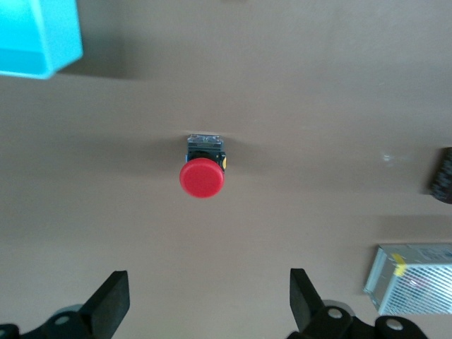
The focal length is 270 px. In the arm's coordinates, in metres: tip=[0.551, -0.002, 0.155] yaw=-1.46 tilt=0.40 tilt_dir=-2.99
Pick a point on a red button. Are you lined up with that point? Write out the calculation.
Red button: pixel (201, 176)
Where the gripper would land: (214, 190)
Error right in the image ≈ -0.011 m
Error up in the image ≈ 0.014 m
Image right, in the arm's axes = (cos(yaw), sin(yaw)) = (cos(-1.46), sin(-1.46)) = (0.111, -0.994)
Image up, in the arm's axes = (-sin(yaw), cos(yaw)) = (0.994, 0.111)
Move = error right × image right + error up × image up = -0.011 × (0.111, -0.994) + 0.014 × (0.994, 0.111) = (0.013, 0.012) m
Goal = tip + move = (0.551, -0.002) + (0.013, 0.012) = (0.564, 0.010) m
Distance to move = √(0.013² + 0.012²) = 0.018 m
Lined up (within 0.02 m)? 0.018 < 0.02, so yes
